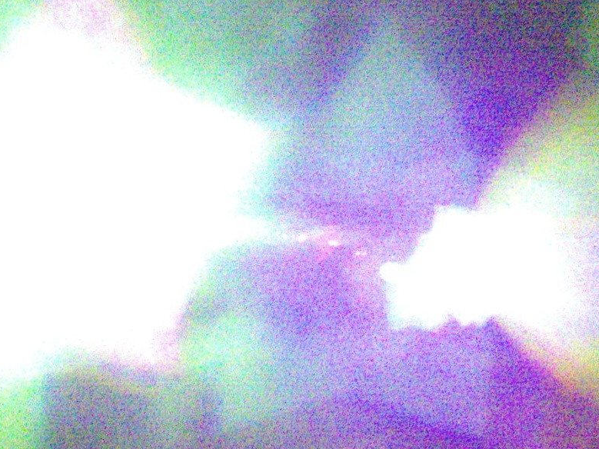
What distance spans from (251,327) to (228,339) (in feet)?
3.06

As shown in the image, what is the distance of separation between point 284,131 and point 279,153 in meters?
1.21

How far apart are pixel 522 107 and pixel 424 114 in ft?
17.7

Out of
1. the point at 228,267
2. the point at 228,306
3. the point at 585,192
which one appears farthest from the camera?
the point at 585,192

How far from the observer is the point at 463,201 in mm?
37528

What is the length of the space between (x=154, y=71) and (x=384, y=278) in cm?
4196

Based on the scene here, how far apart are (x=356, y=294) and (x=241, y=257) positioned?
8.09 ft

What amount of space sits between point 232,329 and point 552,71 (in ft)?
134

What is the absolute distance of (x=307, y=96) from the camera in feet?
142

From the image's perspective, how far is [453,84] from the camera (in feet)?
137

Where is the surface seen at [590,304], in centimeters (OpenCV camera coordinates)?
(558, 148, 1496)

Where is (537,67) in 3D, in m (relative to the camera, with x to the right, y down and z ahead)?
(13.46, -8.58, 43.96)

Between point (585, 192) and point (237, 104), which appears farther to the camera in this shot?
point (237, 104)

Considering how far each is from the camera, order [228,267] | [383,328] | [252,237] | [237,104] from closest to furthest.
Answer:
1. [383,328]
2. [228,267]
3. [252,237]
4. [237,104]

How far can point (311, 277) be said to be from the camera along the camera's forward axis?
569 inches

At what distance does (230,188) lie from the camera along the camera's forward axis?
4931 cm

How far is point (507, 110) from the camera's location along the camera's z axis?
4075cm

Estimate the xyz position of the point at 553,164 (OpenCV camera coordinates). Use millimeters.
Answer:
(13160, -2978, 40322)

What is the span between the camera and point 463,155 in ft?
133

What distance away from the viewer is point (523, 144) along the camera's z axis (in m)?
40.1

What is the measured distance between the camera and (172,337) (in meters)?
9.47

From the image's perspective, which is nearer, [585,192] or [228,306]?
[228,306]

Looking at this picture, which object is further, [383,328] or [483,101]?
[483,101]
